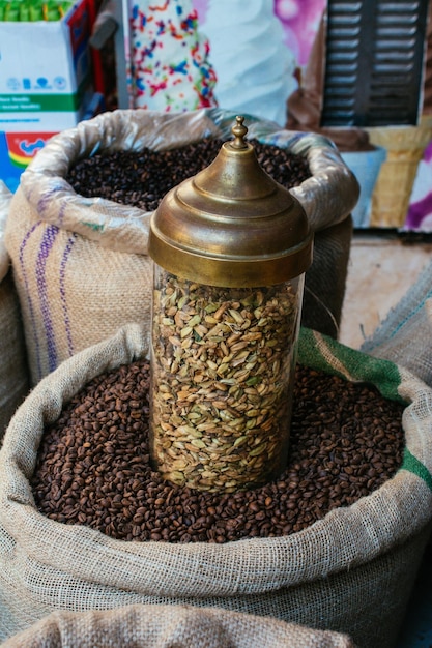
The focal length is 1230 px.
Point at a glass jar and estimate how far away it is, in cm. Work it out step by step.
Location: (224, 326)
Edges: (214, 491), (239, 118)
Apparent size = √((239 - 214)² + (491 - 118)²) = 374 px
Actual size ≈ 38.2 cm
Distance from the camera = focal length · actual size / apparent size = 1230 · 38.2 / 374 = 125.6 cm
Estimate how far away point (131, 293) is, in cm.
159.2
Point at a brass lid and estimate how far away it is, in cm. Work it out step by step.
Location: (231, 225)
Edges: (152, 216), (310, 231)
Apparent size = √((310 - 152)² + (231 - 216)²) = 159 px
Actual size ≈ 15.6 cm
Distance from the camera = focal length · actual size / apparent size = 1230 · 15.6 / 159 = 120.7 cm
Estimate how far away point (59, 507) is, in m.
1.305
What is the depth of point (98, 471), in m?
1.348
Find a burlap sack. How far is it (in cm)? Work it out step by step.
Location: (114, 236)
Edges: (11, 258), (356, 183)
Apparent size = √((356 - 11)² + (258 - 183)²) = 353 px
Actual size ≈ 48.0 cm
Distance from the camera = focal length · actual size / apparent size = 1230 · 48.0 / 353 = 167.3 cm
